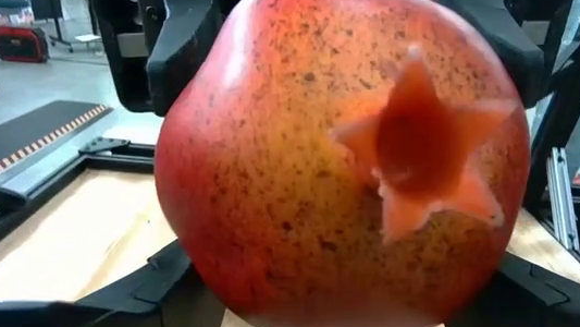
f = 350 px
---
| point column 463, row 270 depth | 6 centimetres |
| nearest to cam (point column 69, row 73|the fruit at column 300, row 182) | the fruit at column 300, row 182 |
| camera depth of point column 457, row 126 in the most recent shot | 6 centimetres |
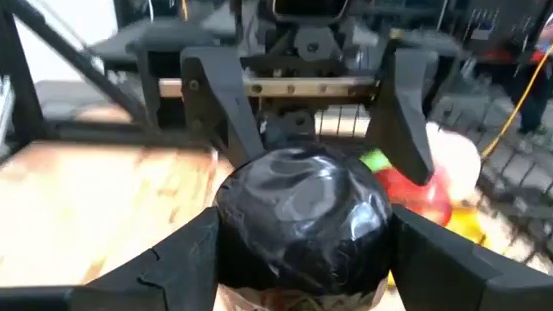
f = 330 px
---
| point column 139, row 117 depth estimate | 52 centimetres |
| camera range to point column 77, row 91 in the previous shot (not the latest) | 338 centimetres |
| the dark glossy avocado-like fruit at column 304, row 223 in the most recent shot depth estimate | 9 centimetres |
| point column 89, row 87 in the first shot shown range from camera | 347 centimetres |
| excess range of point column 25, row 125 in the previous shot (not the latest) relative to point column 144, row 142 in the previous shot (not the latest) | 205 centimetres |
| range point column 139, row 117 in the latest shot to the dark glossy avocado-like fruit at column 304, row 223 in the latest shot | 50 centimetres |
